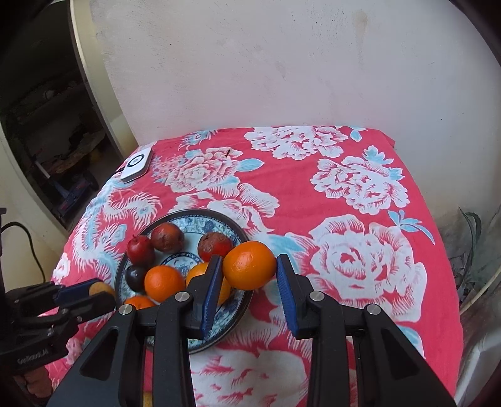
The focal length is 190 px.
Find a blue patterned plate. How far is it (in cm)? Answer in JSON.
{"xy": [195, 222], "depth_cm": 20.0}
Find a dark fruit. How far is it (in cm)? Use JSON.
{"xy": [167, 238], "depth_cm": 16.5}
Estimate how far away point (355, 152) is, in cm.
25.3
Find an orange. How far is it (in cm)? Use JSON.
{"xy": [249, 265], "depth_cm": 11.0}
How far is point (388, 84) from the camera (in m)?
0.22
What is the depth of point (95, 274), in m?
0.18
